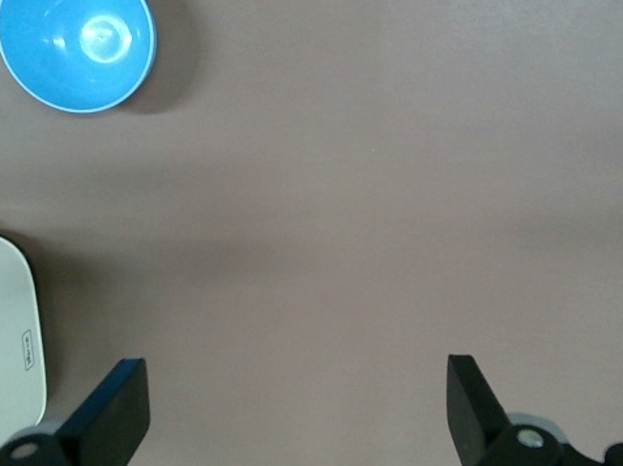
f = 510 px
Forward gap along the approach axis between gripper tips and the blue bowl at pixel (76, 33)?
32.3 centimetres along the approach axis.
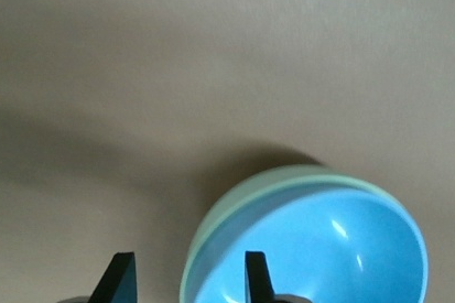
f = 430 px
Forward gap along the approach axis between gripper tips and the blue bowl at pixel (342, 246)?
9.7 centimetres along the approach axis.
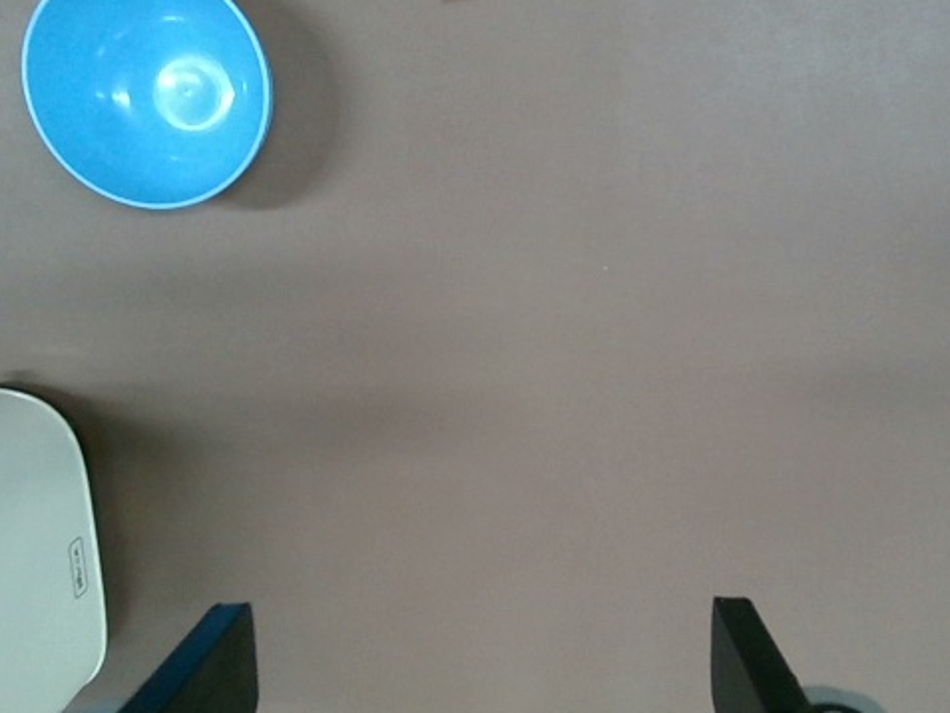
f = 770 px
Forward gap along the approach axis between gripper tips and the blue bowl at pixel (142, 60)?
31.2 centimetres along the approach axis.
